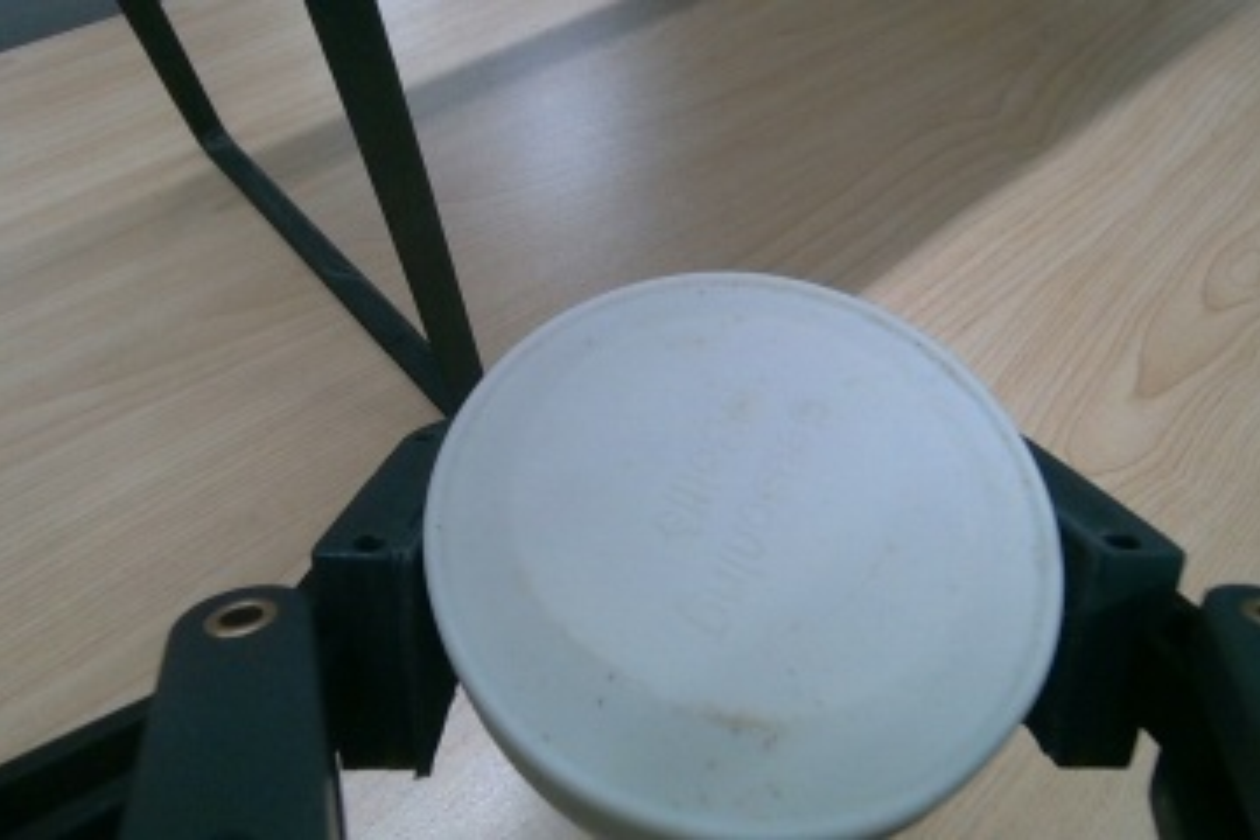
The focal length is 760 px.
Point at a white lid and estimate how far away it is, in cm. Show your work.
Pixel: (743, 551)
Edges: (428, 556), (1058, 556)
Apparent size = 1058 - 428 = 630 px
True size ≈ 6.1 cm
Distance from the camera = focal length · true size / apparent size = 760 · 6.1 / 630 = 7.4 cm
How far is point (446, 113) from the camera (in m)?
0.31
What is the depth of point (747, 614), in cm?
7.1
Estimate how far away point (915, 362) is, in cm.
8.6
